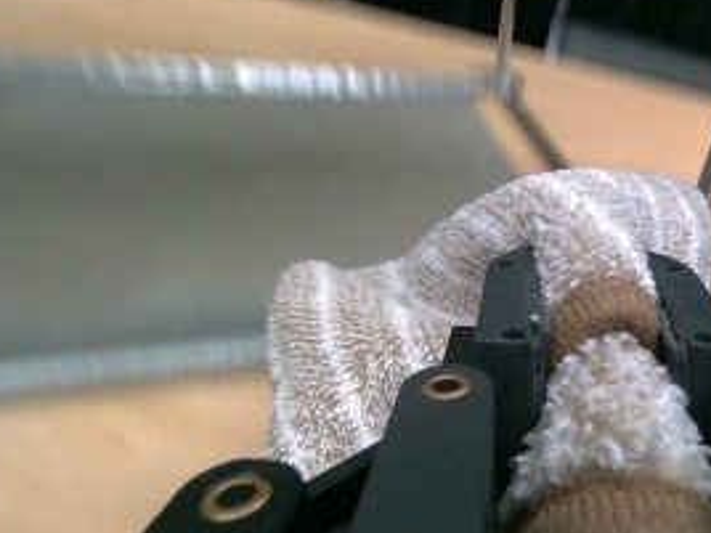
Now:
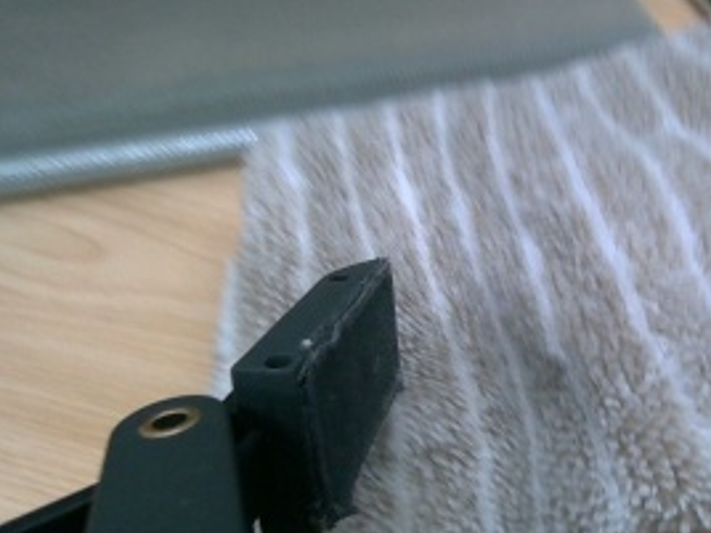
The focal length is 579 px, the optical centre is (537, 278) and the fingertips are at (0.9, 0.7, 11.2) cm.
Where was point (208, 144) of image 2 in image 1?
[226, 351]
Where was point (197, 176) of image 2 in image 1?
[213, 385]
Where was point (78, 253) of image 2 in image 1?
[111, 450]
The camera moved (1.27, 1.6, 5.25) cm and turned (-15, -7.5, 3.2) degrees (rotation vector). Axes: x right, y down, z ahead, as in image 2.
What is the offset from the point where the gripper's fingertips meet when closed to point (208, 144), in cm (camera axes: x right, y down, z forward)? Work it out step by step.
Match in image 1: (226, 351)
Lens distortion: small
Without the rotation = (226, 351) rotated by (15, 7.5, -3.2) degrees = (319, 213)
Disparity in x = 319 - 208 = 111 px
Pixels from centre = 319 - 537 = -218 px
Depth = (focal length * move right - pixels from centre * move ahead) / disparity = (579 * 1.27 - (-218) * 5.25) / 111 = (735.33 - (-1144.5)) / 111 = 1879.83 / 111 = 16.9 cm
Right of the camera = (x - centre x) * depth / focal length = (208 - 537) * 16.9 / 579 = -9.6 cm
Down from the camera = (y - centre y) * depth / focal length = (144 - 278) * 16.9 / 579 = -3.9 cm
From the fingertips = (right, down, depth) - fingertips = (-9.6, -3.9, 16.9) - (0.9, 0.7, 11.2) = (-10.5, -4.6, 5.7) cm
Is that point where the fingertips would close? no
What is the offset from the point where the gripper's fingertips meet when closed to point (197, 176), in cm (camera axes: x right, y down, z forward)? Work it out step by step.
Match in image 1: (213, 385)
Lens distortion: small
Without the rotation = (213, 385) rotated by (15, 7.5, -3.2) degrees = (313, 245)
Disparity in x = 313 - 197 = 116 px
Pixels from centre = 313 - 537 = -224 px
Depth = (focal length * move right - pixels from centre * move ahead) / disparity = (579 * 1.27 - (-224) * 5.25) / 116 = (735.33 - (-1176)) / 116 = 1911.33 / 116 = 16.5 cm
Right of the camera = (x - centre x) * depth / focal length = (197 - 537) * 16.5 / 579 = -9.7 cm
Down from the camera = (y - centre y) * depth / focal length = (176 - 278) * 16.5 / 579 = -2.9 cm
From the fingertips = (right, down, depth) - fingertips = (-9.7, -2.9, 16.5) - (0.9, 0.7, 11.2) = (-10.6, -3.6, 5.3) cm
Is that point where the fingertips would close? no
